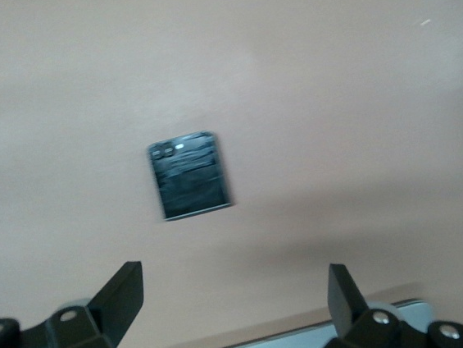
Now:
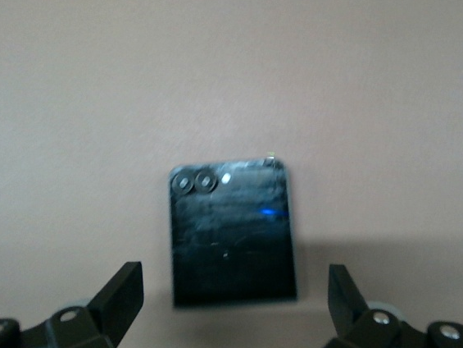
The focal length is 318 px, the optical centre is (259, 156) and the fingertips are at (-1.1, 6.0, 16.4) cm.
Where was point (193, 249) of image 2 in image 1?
[170, 187]
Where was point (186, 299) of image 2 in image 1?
[170, 213]
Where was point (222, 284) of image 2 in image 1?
[189, 202]
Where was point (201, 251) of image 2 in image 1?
[175, 187]
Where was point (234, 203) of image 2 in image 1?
[187, 159]
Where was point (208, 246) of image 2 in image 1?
[178, 184]
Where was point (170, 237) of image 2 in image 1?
[156, 182]
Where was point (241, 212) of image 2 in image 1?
[191, 163]
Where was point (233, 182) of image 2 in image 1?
[184, 147]
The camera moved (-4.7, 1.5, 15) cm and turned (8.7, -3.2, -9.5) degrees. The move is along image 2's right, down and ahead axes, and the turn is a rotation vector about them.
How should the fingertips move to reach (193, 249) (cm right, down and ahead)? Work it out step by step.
Same point in image 1: (170, 187)
Lens distortion: small
Without the rotation = (170, 187) rotated by (-8.7, 3.2, 9.5) degrees = (179, 222)
Parallax in y = 222 - 249 = -27 px
Pixels from centre = 222 - 156 = 66 px
Depth = (focal length * move down - pixels from centre * move ahead) / parallax = (318 * 1.5 - 66 * 15) / (-27) = (477 - 990) / (-27) = -513 / (-27) = 19.0 cm
Right of the camera = (x - centre x) * depth / focal length = (193 - 259) * 19.0 / 318 = -3.9 cm
Down from the camera = (y - centre y) * depth / focal length = (249 - 156) * 19.0 / 318 = 5.6 cm
Offset = (right, down, depth) - fingertips = (-3.9, 5.6, 19.0) - (-1.1, 6.0, 16.4) = (-2.8, -0.4, 2.6) cm
Between the fingers? no
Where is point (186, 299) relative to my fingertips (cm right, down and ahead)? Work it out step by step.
Same point in image 1: (170, 213)
Lens distortion: small
Without the rotation = (170, 213) rotated by (-8.7, 3.2, 9.5) degrees = (174, 249)
Parallax in y = 249 - 299 = -50 px
Pixels from centre = 249 - 156 = 93 px
Depth = (focal length * move down - pixels from centre * move ahead) / parallax = (318 * 1.5 - 93 * 15) / (-50) = (477 - 1395) / (-50) = -918 / (-50) = 18.4 cm
Right of the camera = (x - centre x) * depth / focal length = (186 - 259) * 18.4 / 318 = -4.2 cm
Down from the camera = (y - centre y) * depth / focal length = (299 - 156) * 18.4 / 318 = 8.3 cm
Offset = (right, down, depth) - fingertips = (-4.2, 8.3, 18.4) - (-1.1, 6.0, 16.4) = (-3.1, 2.3, 2.0) cm
Between the fingers? no
